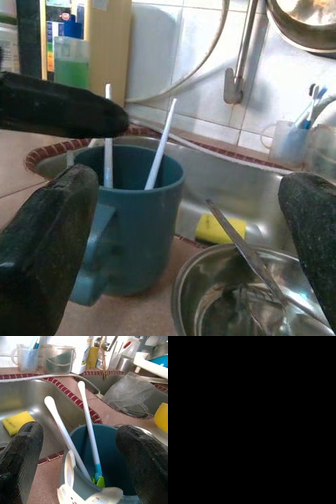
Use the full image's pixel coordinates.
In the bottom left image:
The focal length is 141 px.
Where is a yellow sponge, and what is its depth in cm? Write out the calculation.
Location: (19, 422)
Opposite edges: (5, 429), (29, 412)
Span in the image = sqrt((29 - 5)^2 + (429 - 412)^2) = 29 px
Actual span: about 10.0 cm
Depth = focal length * actual span / span in the image = 141 * 10.0 / 29 = 48.6 cm
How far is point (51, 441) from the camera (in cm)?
46.9
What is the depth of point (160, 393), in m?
0.655
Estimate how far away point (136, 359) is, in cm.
72.7
